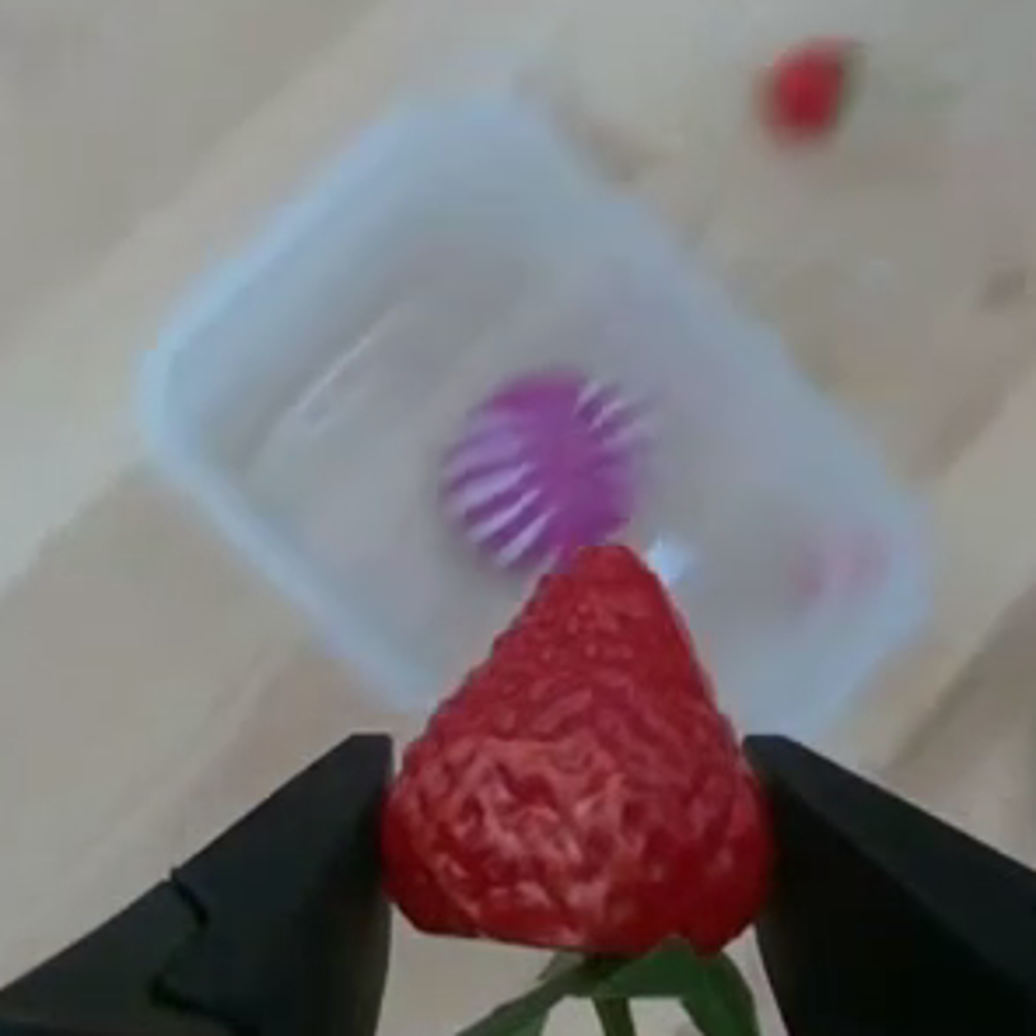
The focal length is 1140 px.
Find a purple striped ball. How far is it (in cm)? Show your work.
Location: (544, 467)
Opposite edges: (446, 472), (635, 472)
Span in pixels = 635 - 446 = 189 px
Real span: about 5.2 cm
Distance from the camera = focal length * real span / span in pixels = 1140 * 5.2 / 189 = 31.4 cm
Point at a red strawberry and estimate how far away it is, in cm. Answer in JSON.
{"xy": [579, 799], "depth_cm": 8.5}
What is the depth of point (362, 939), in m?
0.09
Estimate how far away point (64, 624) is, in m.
0.32
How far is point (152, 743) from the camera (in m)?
0.32
